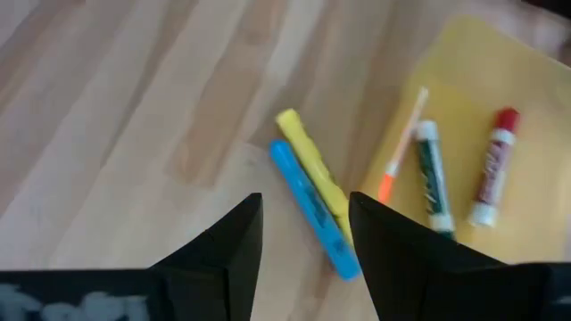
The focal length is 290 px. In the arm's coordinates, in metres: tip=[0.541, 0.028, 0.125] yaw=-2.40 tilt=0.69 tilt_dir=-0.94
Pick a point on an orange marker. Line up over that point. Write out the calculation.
Orange marker: at (385, 186)
Where the gripper would land: (282, 234)
Offset right in the image ≈ 0.081 m
Offset up in the image ≈ 0.037 m
Image right, in the arm's axes = (cos(yaw), sin(yaw)) = (cos(-2.40), sin(-2.40)) = (-0.737, -0.675)
Image up, in the arm's axes = (-sin(yaw), cos(yaw)) = (0.675, -0.737)
Move = offset right × image right + offset up × image up = 0.081 × (-0.737, -0.675) + 0.037 × (0.675, -0.737) = (-0.035, -0.082) m
New position = tip + move = (0.541, 0.028) + (-0.035, -0.082) = (0.506, -0.054) m
Length of the move = √((-0.035)² + (-0.082)²) = 0.089 m
Lined up already (within 0.02 m)? 0.089 ≥ 0.02, so no
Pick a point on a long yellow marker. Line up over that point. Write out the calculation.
Long yellow marker: at (288, 119)
Where the gripper would land: (282, 234)
Offset right in the image ≈ 0.003 m
Offset up in the image ≈ 0.089 m
Image right, in the arm's axes = (cos(yaw), sin(yaw)) = (cos(-2.40), sin(-2.40)) = (-0.737, -0.675)
Image up, in the arm's axes = (-sin(yaw), cos(yaw)) = (0.675, -0.737)
Move = offset right × image right + offset up × image up = 0.003 × (-0.737, -0.675) + 0.089 × (0.675, -0.737) = (0.058, -0.068) m
New position = tip + move = (0.541, 0.028) + (0.058, -0.068) = (0.599, -0.040) m
Length of the move = √(0.058² + (-0.068)²) = 0.089 m
Lined up already (within 0.02 m)? 0.089 ≥ 0.02, so no
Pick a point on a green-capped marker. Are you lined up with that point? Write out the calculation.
Green-capped marker: at (426, 129)
Where the gripper would land: (282, 234)
Offset right in the image ≈ 0.123 m
Offset up in the image ≈ 0.087 m
Image right, in the arm's axes = (cos(yaw), sin(yaw)) = (cos(-2.40), sin(-2.40)) = (-0.737, -0.675)
Image up, in the arm's axes = (-sin(yaw), cos(yaw)) = (0.675, -0.737)
Move = offset right × image right + offset up × image up = 0.123 × (-0.737, -0.675) + 0.087 × (0.675, -0.737) = (-0.032, -0.147) m
New position = tip + move = (0.541, 0.028) + (-0.032, -0.147) = (0.509, -0.119) m
Length of the move = √((-0.032)² + (-0.147)²) = 0.150 m
Lined up (within 0.02 m)? 0.150 ≥ 0.02, so no
